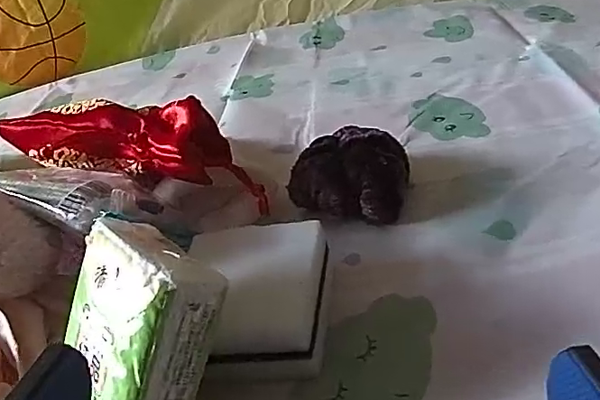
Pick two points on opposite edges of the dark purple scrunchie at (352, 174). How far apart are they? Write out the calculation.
Real size ≈ 5.5 cm
Edges: (292, 167), (410, 181)
Size in the image = √((410 − 292)² + (181 − 167)²) = 119 px
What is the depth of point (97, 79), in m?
0.55
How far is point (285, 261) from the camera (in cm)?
19.2
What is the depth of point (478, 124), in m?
0.31
